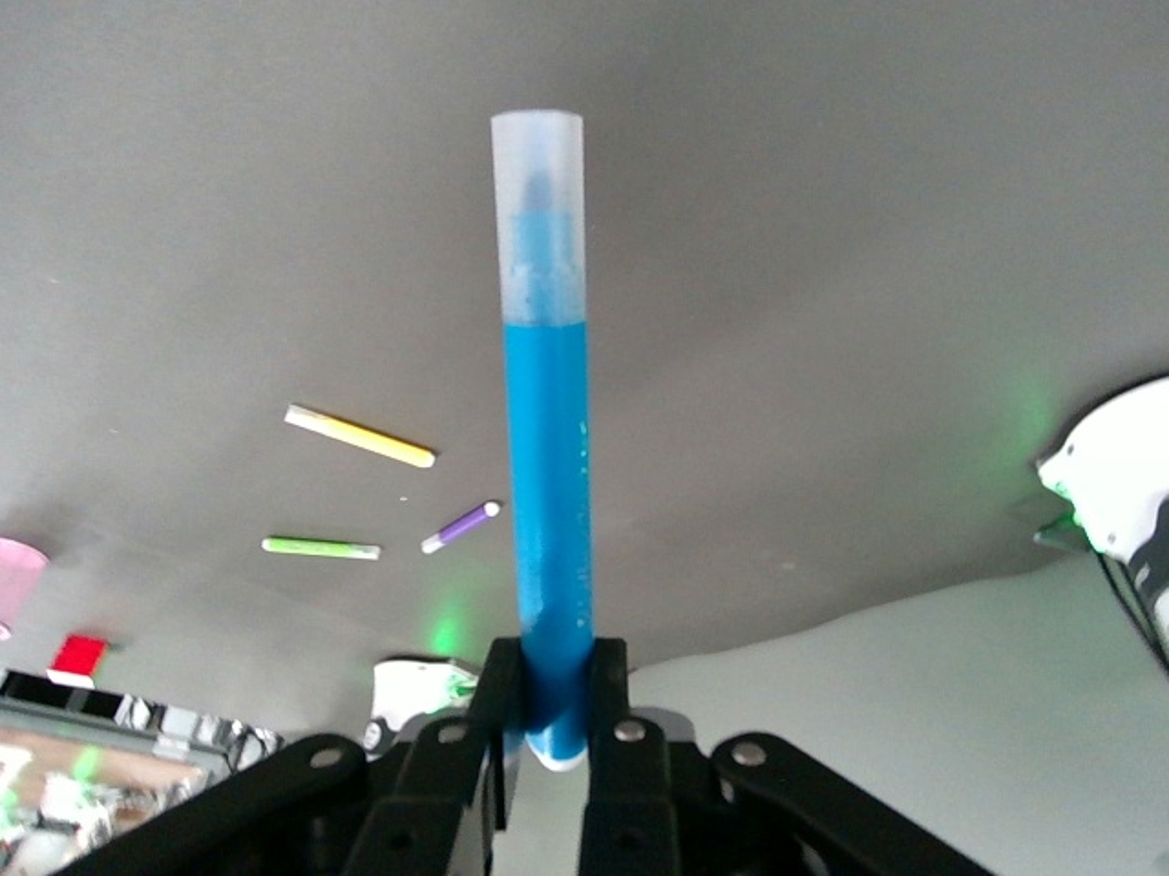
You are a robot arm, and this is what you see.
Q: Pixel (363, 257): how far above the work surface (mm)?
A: 0
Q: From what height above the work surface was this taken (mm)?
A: 368
